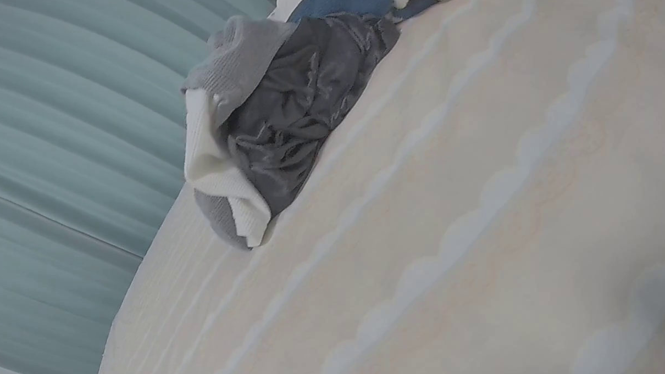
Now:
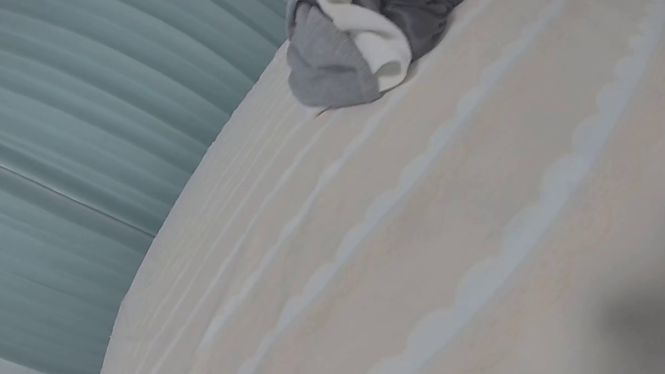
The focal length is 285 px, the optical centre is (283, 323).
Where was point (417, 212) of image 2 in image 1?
out of view
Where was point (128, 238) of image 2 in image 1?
[117, 258]
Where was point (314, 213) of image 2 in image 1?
[197, 355]
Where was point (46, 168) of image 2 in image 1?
[37, 195]
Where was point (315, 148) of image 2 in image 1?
[212, 281]
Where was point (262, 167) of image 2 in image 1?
[192, 267]
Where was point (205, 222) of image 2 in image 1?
[163, 292]
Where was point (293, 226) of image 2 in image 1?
[189, 357]
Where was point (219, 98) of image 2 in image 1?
hidden
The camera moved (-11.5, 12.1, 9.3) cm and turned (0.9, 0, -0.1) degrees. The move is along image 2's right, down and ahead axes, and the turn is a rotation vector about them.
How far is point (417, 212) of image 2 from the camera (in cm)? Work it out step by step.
Match in image 1: out of view, so can't triangulate
Depth by eye ≈ 13.1 cm
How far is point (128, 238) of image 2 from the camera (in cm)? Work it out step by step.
Match in image 1: (117, 258)
Lens distortion: too large to triangulate
Depth by eye ≈ 151.0 cm
